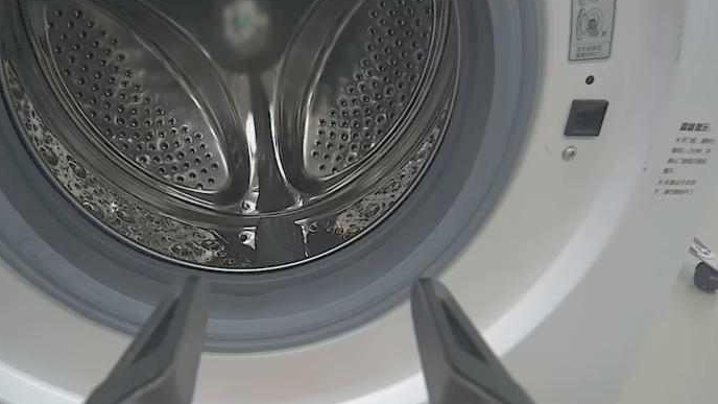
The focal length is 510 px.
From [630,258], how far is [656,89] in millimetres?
118

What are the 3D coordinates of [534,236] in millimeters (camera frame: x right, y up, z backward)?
(119, -25, -355)

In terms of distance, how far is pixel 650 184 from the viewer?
1.106ft

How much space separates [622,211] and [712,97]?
0.268 ft

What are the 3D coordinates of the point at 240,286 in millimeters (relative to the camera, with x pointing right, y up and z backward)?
(-86, -62, -360)

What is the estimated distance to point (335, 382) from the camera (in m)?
0.39

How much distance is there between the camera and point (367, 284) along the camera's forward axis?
1.204ft

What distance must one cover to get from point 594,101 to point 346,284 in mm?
198

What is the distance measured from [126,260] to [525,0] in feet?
0.99

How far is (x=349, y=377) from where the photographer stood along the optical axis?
388mm

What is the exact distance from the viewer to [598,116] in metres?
0.33

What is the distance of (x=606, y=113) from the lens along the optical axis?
0.33m

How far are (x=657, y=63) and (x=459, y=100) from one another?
110mm

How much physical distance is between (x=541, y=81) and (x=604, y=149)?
0.06 m

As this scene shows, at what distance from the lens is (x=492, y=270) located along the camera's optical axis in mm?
364

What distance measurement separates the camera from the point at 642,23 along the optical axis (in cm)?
30.1

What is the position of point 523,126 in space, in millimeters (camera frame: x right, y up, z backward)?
(101, 45, -327)

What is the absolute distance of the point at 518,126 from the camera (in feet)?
1.07
